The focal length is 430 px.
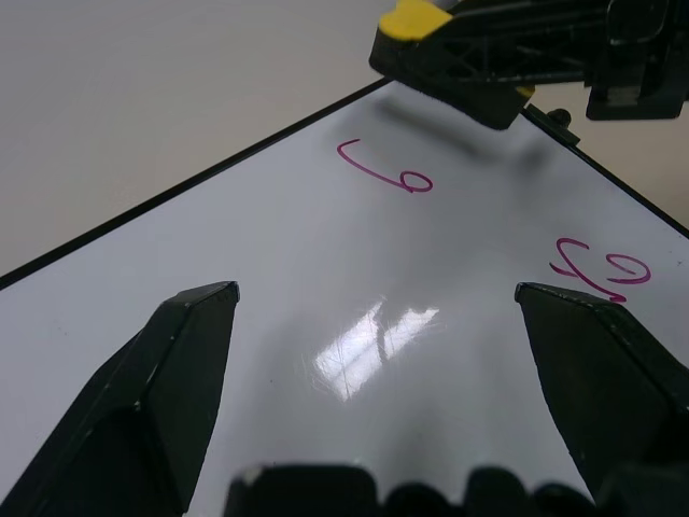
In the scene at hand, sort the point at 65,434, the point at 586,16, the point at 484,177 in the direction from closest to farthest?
the point at 65,434 < the point at 586,16 < the point at 484,177

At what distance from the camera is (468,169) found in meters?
0.23

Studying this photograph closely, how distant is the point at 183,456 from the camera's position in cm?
6.9

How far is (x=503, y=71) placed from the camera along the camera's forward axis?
152 millimetres

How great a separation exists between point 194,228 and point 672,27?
0.570ft

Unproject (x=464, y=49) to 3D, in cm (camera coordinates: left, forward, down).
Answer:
(-4.4, 15.3, -7.7)

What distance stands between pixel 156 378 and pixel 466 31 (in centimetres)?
14.8

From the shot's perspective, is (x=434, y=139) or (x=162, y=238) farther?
(x=434, y=139)

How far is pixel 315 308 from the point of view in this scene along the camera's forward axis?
0.550ft

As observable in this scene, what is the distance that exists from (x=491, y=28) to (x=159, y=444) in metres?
0.15

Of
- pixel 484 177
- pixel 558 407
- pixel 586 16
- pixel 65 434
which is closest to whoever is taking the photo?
pixel 65 434

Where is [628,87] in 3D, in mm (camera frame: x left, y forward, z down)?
(-95, 140, -58)

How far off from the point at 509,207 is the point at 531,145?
0.06m

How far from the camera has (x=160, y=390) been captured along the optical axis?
0.06m

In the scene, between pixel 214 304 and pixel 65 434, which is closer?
pixel 65 434

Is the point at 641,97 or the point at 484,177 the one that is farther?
the point at 484,177

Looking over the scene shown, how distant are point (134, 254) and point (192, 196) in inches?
1.34

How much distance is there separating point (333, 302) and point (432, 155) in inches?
4.19

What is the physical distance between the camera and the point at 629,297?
21.2 centimetres

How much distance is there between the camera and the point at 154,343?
68mm

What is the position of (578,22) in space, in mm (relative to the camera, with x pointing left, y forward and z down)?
(-74, 133, -76)

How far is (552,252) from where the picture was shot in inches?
8.47

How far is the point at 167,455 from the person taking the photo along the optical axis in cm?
6.4
